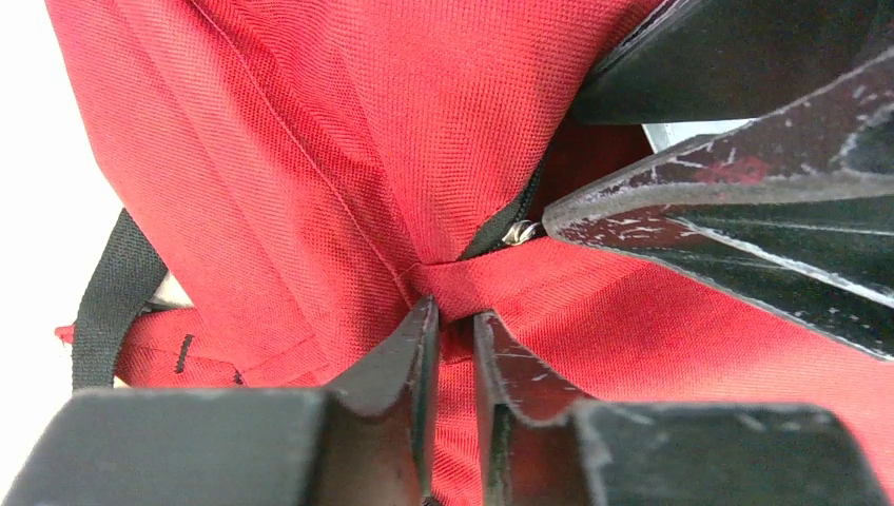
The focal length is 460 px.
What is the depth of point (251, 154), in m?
0.13
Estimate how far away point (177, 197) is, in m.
0.15
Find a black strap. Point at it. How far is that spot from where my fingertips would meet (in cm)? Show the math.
Where the fingertips would meet: at (454, 312), depth ≈ 14.9 cm
Black strap: at (132, 269), depth ≈ 18.3 cm
Ahead = object depth − fingertip depth = 18.3 − 14.9 = 3.4 cm
Right of the fingertips ≈ -13.1 cm
Down from the fingertips ≈ -1.3 cm
Straight-line distance = √(ahead² + right² + down²) = √(3.4² + (-13.1)² + (-1.3)²) = 13.6 cm
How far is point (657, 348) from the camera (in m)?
0.15
